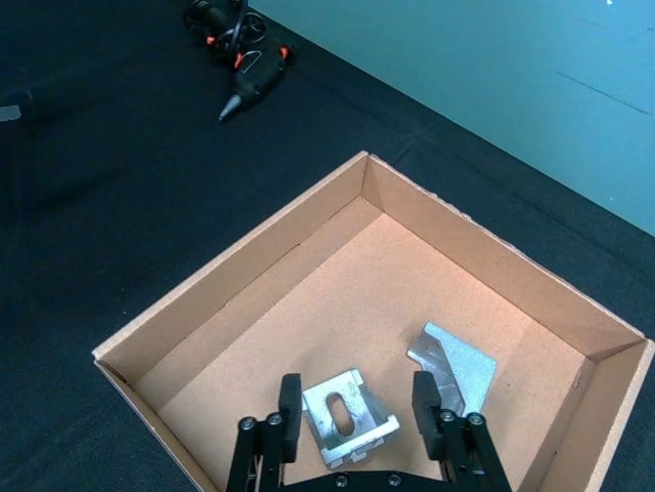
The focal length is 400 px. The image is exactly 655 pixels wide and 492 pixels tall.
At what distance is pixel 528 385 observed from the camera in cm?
23.1

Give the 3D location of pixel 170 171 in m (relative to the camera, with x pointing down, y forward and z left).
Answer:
(-0.057, 0.302, 0.117)

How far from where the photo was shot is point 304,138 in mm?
337

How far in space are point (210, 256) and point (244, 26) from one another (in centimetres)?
21.8

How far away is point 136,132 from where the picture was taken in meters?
0.322

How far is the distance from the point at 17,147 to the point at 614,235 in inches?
18.01

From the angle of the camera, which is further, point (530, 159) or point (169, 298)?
point (530, 159)

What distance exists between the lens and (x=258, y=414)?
0.683 ft

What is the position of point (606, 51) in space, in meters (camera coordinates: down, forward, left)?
(-0.234, 0.480, -0.336)

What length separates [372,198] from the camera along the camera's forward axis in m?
0.296

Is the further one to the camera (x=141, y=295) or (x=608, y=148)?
(x=608, y=148)

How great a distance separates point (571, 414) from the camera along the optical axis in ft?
0.726

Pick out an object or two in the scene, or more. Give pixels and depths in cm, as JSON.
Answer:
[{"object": "box", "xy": [237, 269], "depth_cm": 23.1}, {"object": "silver angle iron", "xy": [345, 418], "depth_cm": 21.0}]

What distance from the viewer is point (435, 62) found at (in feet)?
2.107

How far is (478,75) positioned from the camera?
60.6 cm

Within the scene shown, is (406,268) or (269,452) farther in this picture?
(406,268)

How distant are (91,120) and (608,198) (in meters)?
0.654

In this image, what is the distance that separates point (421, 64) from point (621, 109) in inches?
11.74
